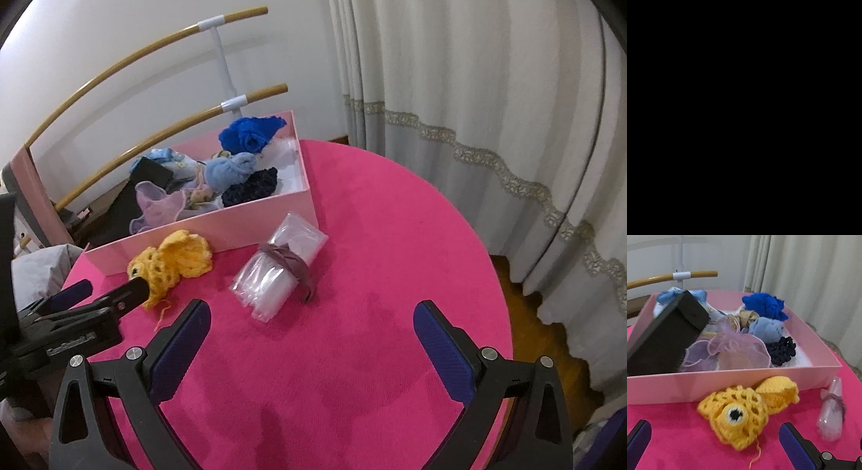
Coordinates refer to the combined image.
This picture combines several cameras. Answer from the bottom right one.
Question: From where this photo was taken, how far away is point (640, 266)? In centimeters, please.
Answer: 98.0

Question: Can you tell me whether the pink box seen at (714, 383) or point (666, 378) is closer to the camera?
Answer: point (666, 378)

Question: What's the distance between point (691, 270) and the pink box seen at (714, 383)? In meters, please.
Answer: 1.508

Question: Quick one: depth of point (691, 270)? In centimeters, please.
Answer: 132.5

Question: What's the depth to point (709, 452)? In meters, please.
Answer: 0.133

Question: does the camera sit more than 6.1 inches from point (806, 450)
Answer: No.

